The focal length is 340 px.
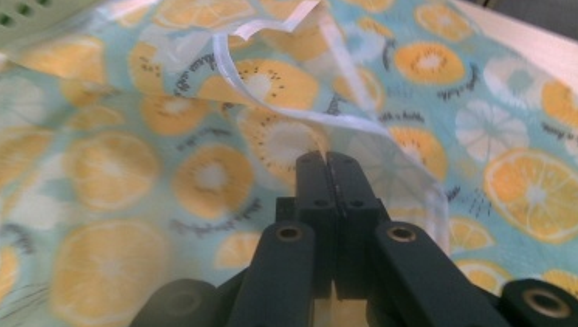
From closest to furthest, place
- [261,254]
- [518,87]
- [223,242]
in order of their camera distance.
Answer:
1. [261,254]
2. [223,242]
3. [518,87]

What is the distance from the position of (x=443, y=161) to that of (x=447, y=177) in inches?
0.40

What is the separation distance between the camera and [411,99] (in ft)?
0.718

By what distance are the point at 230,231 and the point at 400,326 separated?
107mm

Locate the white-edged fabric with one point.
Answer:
(315, 138)

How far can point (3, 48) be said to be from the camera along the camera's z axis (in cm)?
24.4

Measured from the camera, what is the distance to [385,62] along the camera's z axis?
0.235 meters

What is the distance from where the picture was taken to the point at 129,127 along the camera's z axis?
186 mm

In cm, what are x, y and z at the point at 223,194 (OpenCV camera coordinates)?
(-3.2, 1.5, 16.7)

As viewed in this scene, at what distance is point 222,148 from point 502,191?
0.509 ft

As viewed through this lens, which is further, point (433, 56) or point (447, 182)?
point (433, 56)

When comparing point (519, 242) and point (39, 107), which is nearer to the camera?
point (519, 242)

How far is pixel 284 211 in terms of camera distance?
0.296 feet

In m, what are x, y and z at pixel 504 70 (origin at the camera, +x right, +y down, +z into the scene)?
(0.151, -0.065, 0.231)

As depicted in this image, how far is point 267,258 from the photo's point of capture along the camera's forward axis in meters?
0.064

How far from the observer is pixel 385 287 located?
2.66 inches

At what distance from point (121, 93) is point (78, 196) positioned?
62 mm

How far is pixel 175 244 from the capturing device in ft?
0.505
